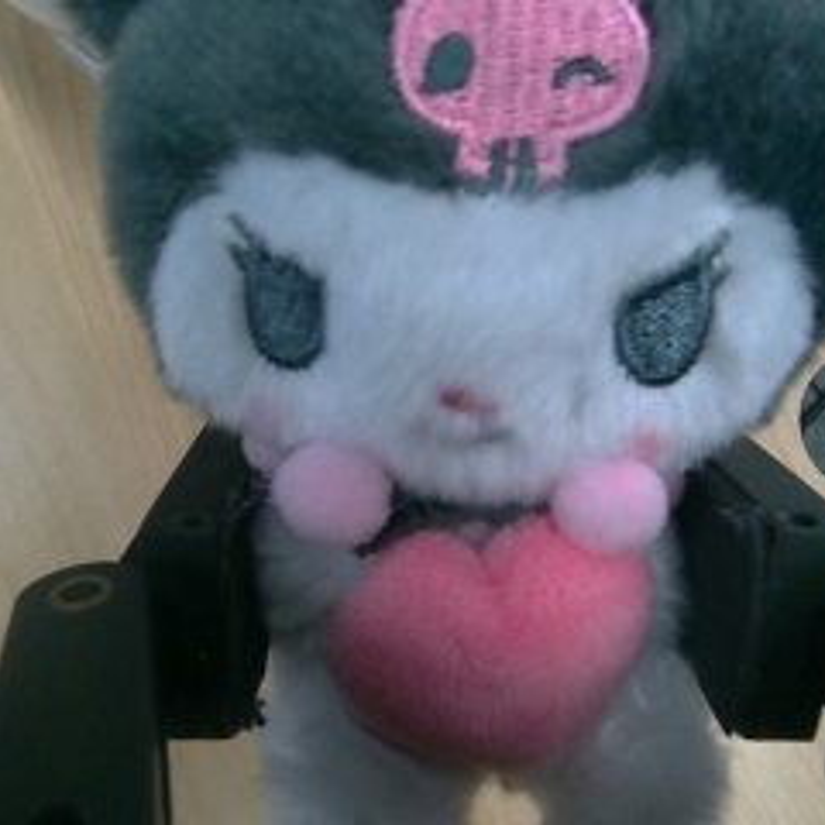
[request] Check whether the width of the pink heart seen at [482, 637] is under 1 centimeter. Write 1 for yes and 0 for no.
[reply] 0
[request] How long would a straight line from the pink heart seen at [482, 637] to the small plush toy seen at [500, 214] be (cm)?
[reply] 3.9 centimeters
